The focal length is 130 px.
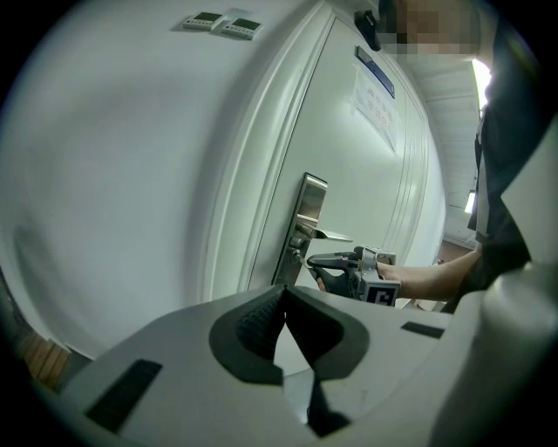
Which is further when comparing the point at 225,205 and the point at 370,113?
the point at 370,113

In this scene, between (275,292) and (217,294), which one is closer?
(275,292)

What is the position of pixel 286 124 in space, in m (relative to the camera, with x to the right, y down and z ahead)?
(0.012, -0.213, 0.246)

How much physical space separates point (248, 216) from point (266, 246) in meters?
0.087

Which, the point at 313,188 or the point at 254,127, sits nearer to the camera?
the point at 254,127

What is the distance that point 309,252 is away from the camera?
1.184 feet

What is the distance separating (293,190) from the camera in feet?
0.969

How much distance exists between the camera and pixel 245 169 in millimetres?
227

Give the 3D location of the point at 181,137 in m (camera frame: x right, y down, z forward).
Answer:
(-0.182, -0.157, 0.183)

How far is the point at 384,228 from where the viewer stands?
496mm

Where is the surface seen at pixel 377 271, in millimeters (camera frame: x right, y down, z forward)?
(175, 90, 201)

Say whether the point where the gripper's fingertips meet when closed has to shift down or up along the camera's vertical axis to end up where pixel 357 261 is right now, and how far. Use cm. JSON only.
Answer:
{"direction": "down", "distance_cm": 2.6}

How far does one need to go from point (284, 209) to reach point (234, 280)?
0.203m

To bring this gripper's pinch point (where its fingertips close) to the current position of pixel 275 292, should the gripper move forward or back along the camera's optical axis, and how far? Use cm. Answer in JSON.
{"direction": "back", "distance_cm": 2.0}

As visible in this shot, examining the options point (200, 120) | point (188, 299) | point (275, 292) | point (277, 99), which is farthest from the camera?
point (188, 299)

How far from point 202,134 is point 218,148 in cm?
4.2

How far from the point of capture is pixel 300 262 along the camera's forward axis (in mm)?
343

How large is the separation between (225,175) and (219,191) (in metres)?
0.031

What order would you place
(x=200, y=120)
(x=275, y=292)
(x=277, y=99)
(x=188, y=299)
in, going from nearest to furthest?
(x=275, y=292), (x=200, y=120), (x=277, y=99), (x=188, y=299)

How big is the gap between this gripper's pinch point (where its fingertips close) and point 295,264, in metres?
0.237

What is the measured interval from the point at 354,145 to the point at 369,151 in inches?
3.14

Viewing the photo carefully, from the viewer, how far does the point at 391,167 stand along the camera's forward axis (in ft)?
1.402

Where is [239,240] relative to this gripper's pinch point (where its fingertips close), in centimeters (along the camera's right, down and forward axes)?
(-9.4, -1.7, 15.2)

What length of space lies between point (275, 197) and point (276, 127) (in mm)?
150

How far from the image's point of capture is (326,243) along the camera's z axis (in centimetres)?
37.8

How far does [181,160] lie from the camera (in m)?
0.194

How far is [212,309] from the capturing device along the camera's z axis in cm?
6.4
